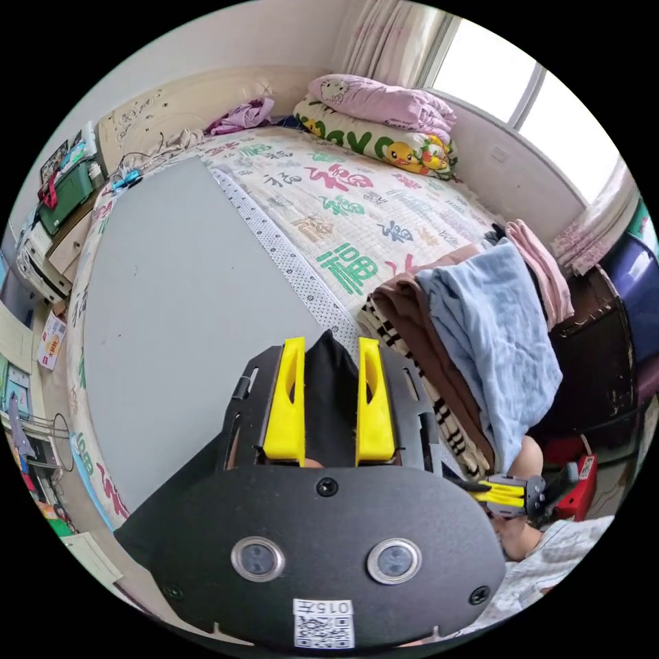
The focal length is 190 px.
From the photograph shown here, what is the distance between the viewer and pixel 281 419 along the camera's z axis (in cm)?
7.1

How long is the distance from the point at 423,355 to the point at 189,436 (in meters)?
0.309

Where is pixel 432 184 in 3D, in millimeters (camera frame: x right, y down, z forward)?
(462, -698, 658)

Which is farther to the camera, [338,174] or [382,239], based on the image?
[338,174]

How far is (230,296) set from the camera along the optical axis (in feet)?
0.821

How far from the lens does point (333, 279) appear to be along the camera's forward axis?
31.6 centimetres

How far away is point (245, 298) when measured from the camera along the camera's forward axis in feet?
0.835

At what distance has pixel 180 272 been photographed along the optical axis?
0.253m

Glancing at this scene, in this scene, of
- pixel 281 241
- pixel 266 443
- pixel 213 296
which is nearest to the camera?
pixel 266 443

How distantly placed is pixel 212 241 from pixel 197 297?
127 millimetres

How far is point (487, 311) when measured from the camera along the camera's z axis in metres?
0.217

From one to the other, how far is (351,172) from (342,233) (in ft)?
1.213

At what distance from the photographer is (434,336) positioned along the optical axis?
22.9 cm

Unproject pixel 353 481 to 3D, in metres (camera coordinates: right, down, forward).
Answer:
(0.006, 0.042, 0.046)

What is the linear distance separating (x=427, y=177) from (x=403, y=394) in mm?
1100

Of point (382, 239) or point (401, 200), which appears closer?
point (382, 239)

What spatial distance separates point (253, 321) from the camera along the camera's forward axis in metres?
0.243

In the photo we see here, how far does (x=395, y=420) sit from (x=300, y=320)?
20.6cm

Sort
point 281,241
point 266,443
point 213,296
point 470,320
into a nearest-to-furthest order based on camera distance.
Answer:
1. point 266,443
2. point 470,320
3. point 213,296
4. point 281,241

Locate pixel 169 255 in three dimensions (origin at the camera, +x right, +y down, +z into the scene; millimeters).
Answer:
(-308, -151, 265)

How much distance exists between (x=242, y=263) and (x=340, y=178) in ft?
1.451

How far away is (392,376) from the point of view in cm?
8.8

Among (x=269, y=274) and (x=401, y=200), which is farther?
(x=401, y=200)
